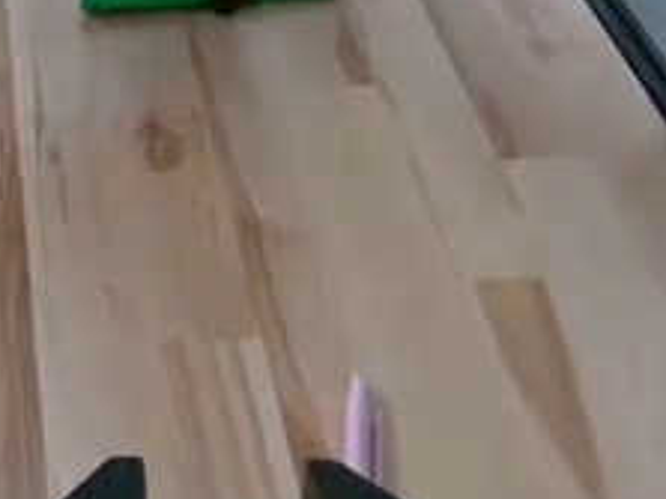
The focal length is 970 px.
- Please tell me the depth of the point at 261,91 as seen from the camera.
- That's 18.8 in.
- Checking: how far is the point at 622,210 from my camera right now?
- It's 18.4 in away.
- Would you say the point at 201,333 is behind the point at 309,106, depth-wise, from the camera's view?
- no
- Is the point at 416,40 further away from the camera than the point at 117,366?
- yes
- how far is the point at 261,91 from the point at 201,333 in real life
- I'd say 5.9 in.
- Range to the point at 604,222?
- It's about 18.1 in away.
